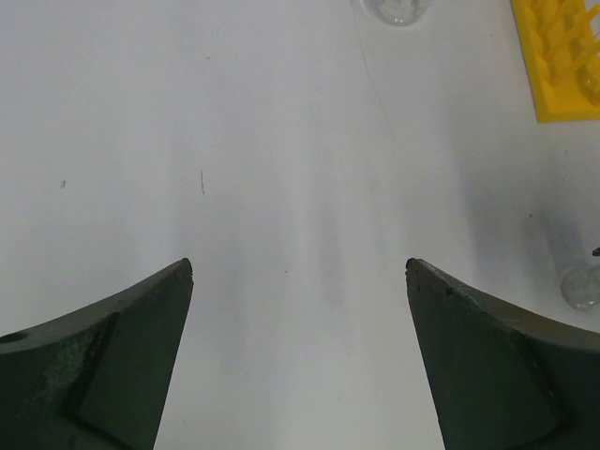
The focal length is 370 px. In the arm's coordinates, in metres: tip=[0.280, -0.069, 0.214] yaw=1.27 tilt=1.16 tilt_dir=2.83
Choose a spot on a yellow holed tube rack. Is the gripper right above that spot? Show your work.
Yellow holed tube rack: at (559, 42)
Spot straight below the gripper: (297, 305)
Offset right in the image ≈ 0.290 m
Offset up in the image ≈ 0.280 m
Image right, in the arm's axes = (cos(yaw), sin(yaw)) = (cos(1.27), sin(1.27)) = (0.296, 0.955)
Image up, in the arm's axes = (-sin(yaw), cos(yaw)) = (-0.955, 0.296)
Move = offset right × image right + offset up × image up = 0.290 × (0.296, 0.955) + 0.280 × (-0.955, 0.296) = (-0.182, 0.360) m
New position = tip + move = (0.280, -0.069) + (-0.182, 0.360) = (0.098, 0.291) m
Distance to move = √((-0.182)² + 0.360²) = 0.403 m
Lined up (within 0.02 m)? 0.403 ≥ 0.02, so no
